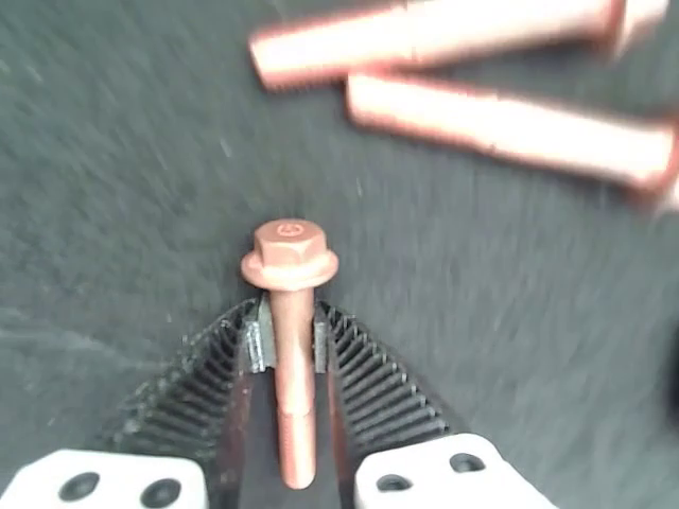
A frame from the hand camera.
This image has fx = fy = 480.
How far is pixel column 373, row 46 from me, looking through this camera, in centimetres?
approx. 11 centimetres

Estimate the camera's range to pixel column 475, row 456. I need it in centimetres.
approx. 8 centimetres

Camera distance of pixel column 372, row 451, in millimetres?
approx. 82 millimetres

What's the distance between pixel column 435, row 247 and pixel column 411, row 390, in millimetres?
approx. 60 millimetres

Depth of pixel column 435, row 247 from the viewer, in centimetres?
approx. 14 centimetres

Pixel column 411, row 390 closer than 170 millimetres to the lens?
yes

